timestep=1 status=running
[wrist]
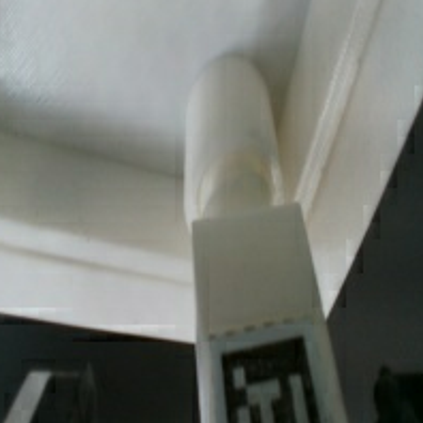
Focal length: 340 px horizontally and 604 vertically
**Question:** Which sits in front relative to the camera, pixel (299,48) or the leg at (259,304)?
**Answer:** The leg at (259,304)

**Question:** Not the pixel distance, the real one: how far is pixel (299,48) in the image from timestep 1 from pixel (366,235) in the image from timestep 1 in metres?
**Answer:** 0.072 m

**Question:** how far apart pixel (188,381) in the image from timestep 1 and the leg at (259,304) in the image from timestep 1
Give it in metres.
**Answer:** 0.130 m

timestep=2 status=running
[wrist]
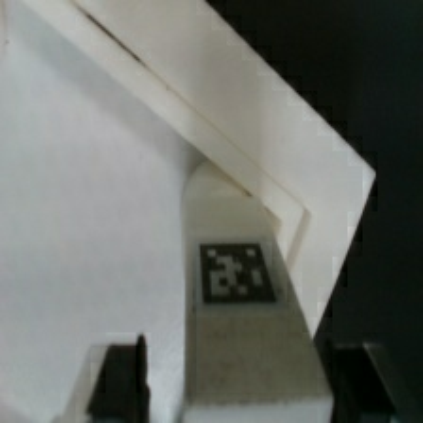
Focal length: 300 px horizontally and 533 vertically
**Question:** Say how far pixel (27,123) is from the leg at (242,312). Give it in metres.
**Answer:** 0.108 m

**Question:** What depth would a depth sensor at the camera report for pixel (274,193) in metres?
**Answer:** 0.117 m

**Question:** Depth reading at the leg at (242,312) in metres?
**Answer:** 0.072 m

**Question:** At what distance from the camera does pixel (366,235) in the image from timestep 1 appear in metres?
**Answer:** 0.161 m

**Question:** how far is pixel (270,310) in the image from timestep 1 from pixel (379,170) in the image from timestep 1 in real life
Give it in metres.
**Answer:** 0.050 m

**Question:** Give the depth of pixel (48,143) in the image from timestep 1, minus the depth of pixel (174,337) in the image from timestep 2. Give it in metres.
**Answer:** -0.026 m

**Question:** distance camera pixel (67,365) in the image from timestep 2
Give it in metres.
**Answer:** 0.154 m

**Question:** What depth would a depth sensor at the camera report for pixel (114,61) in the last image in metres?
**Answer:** 0.101 m

